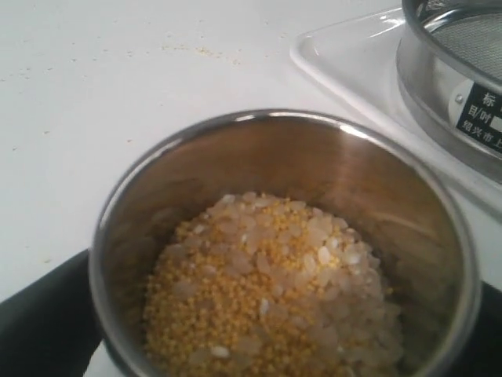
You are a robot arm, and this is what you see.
Suppose two grippers wait at opposite side edges of the image. Which one, right or left, has the longer reach to the white tray at 349,55? -> Left
From the camera's view, to sweep the sieve at 449,62 away from the gripper, do you sweep to the right? -> Yes
To slide the sieve at 449,62 toward the centre of the photo, which side of it should I push, right or left? -> Right
